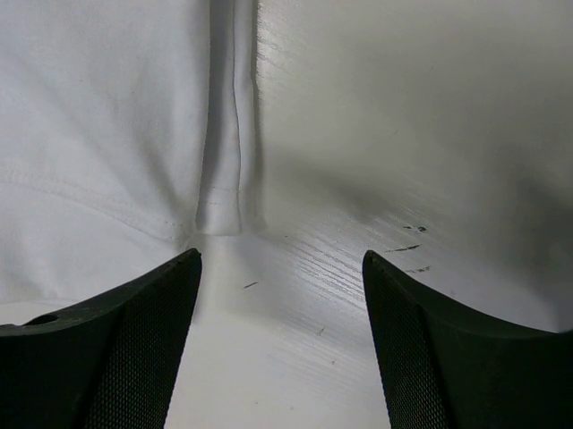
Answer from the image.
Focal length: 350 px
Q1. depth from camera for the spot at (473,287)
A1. roughly 17.6 cm

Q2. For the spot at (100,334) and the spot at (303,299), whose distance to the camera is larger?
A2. the spot at (303,299)

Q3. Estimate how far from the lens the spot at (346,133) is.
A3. roughly 15.1 cm

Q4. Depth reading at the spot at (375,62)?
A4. roughly 13.9 cm

